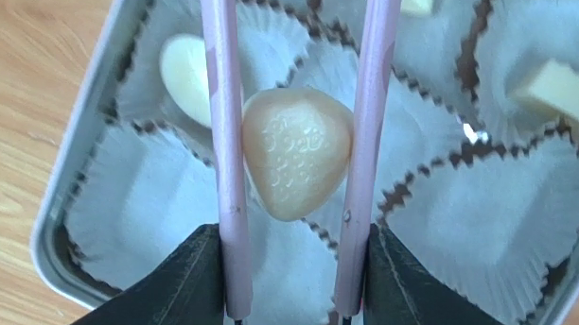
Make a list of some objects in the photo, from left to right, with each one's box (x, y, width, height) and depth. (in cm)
1. white paper liner: [65, 123, 153, 167], 26.5 cm
2. white paper liner: [290, 45, 175, 197], 22.1 cm

